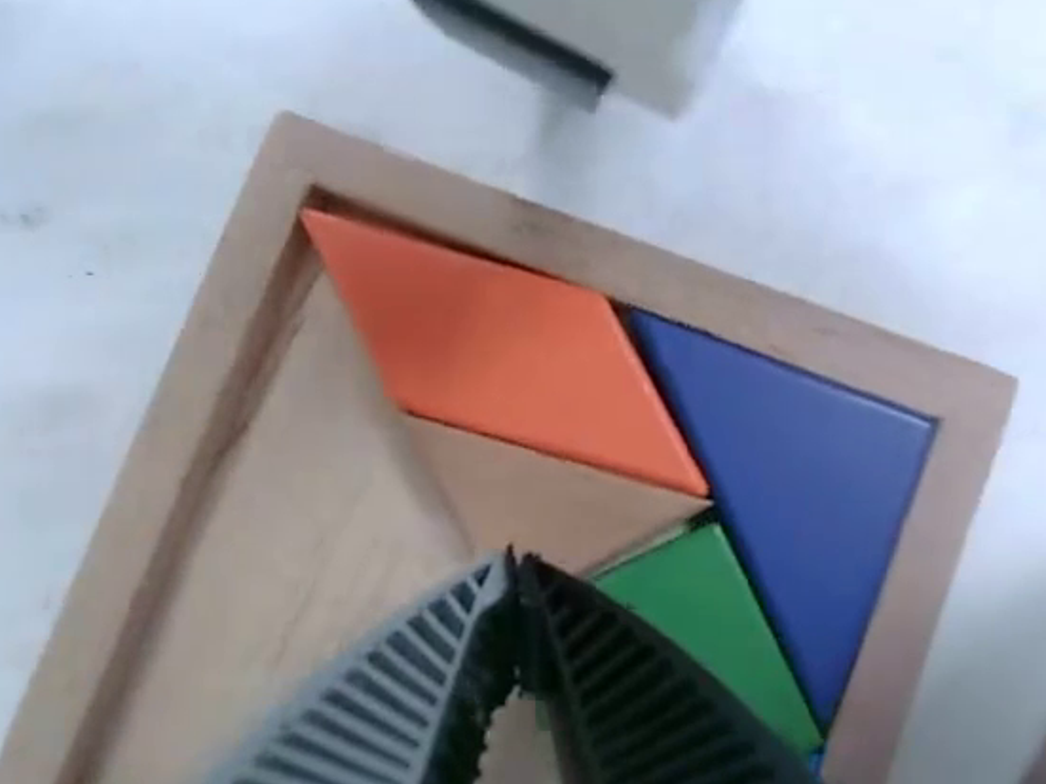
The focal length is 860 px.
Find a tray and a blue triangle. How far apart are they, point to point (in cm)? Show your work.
Tray: pixel (619, 255), depth ~ 12.9 cm
Blue triangle: pixel (794, 483), depth ~ 12.5 cm
Difference across the image ~ 4.2 cm
Depth difference = 12.9 - 12.5 = 0.4 cm
Distance = sqrt(difference across the image**2 + depth difference**2) = sqrt(4.2**2 + 0.4**2) = 4.2 cm
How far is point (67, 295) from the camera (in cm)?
13.9
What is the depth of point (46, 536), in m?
0.14
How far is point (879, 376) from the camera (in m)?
0.13
